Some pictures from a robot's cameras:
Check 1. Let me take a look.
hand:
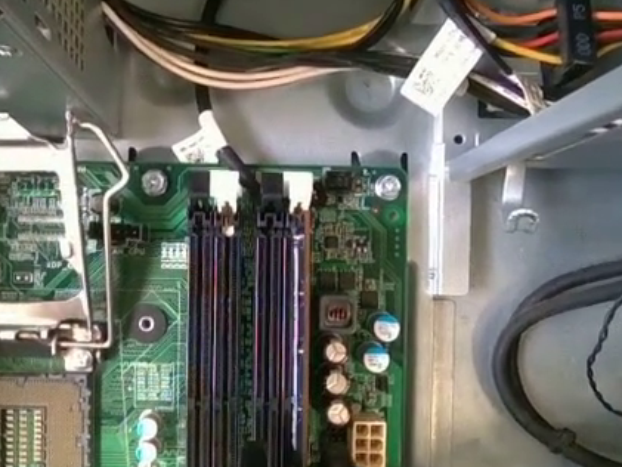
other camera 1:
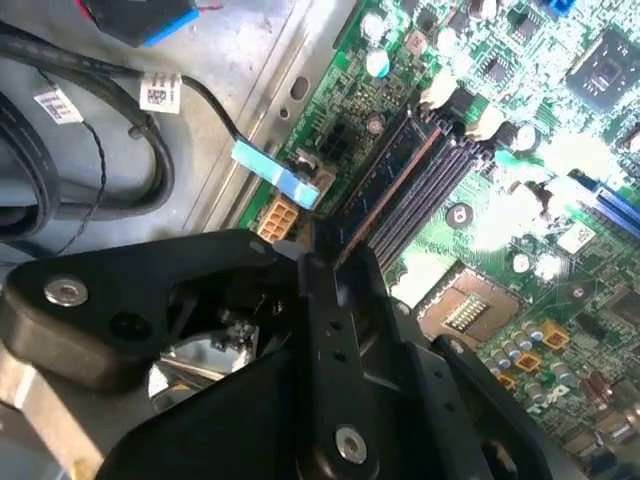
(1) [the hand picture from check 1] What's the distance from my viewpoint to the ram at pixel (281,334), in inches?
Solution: Close to 6.6 inches.
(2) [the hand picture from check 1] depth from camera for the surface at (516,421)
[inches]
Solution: It's 7.9 inches away.
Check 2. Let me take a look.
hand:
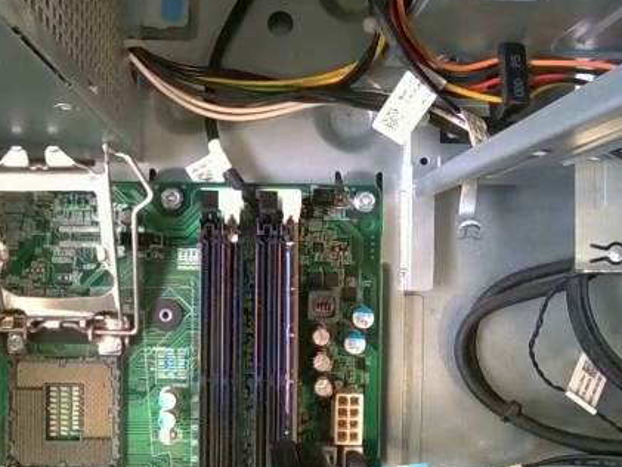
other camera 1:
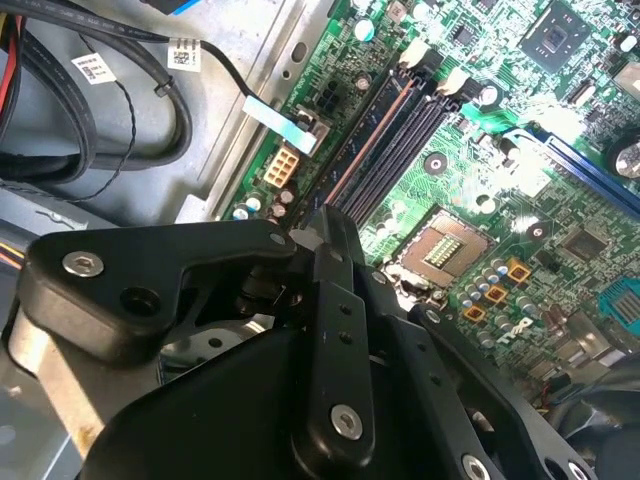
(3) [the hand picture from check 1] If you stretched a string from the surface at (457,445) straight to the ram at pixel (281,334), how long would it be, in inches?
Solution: My estimate is 3.0 inches.
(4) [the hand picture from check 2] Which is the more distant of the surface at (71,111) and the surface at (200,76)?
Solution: I think the surface at (200,76).
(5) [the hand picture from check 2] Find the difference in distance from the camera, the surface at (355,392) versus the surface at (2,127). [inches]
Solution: My estimate is 1.6 inches.
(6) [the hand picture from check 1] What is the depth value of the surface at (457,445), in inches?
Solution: Estimated at 7.7 inches.
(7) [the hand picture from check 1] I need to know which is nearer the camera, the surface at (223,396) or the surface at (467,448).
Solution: It looks like the surface at (223,396) is nearer.
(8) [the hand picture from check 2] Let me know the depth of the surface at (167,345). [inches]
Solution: The camera is 8.3 inches from the surface at (167,345).
